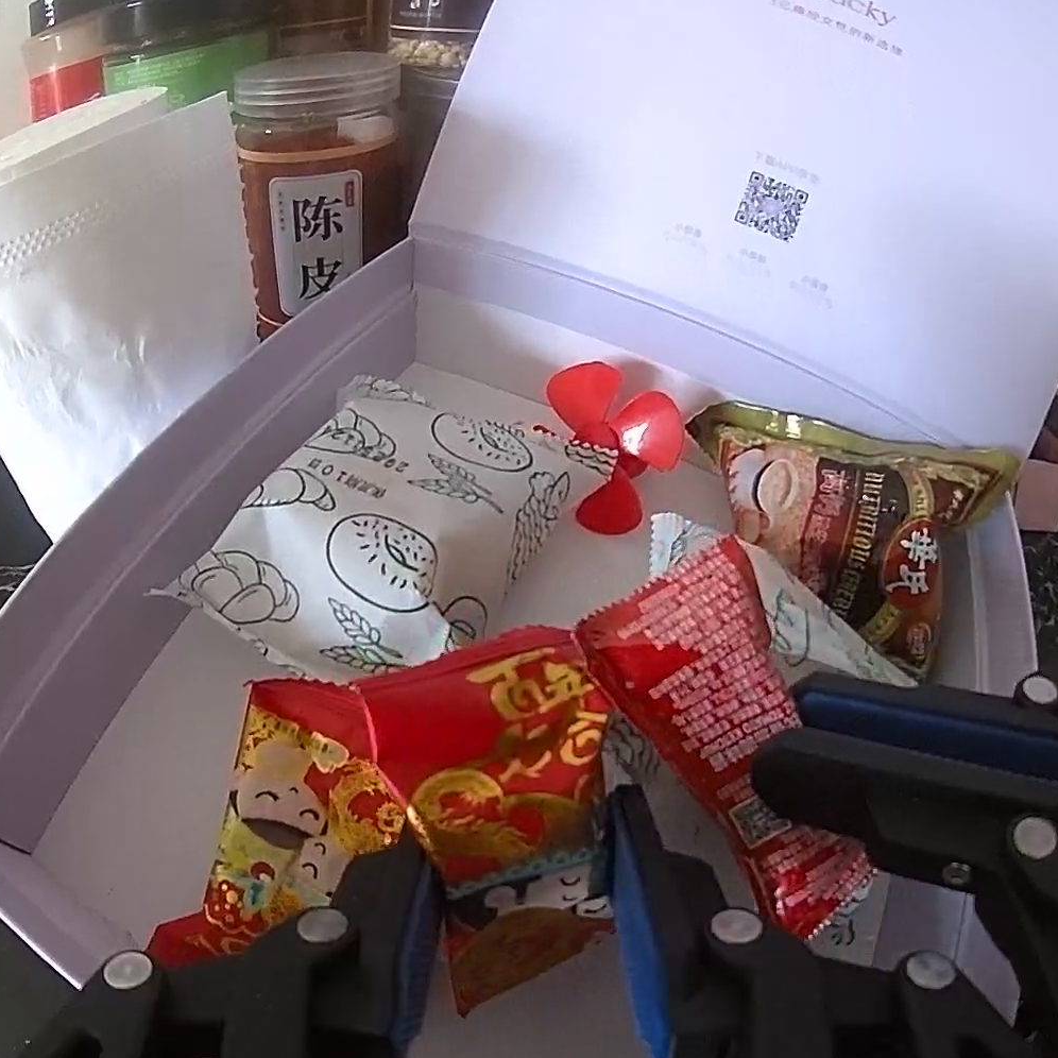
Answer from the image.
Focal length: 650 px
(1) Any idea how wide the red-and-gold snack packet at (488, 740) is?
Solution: 2.9 centimeters
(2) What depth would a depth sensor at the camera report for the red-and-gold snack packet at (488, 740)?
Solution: 9.8 centimeters
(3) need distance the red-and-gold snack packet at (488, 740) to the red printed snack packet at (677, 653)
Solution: 3.4 centimeters
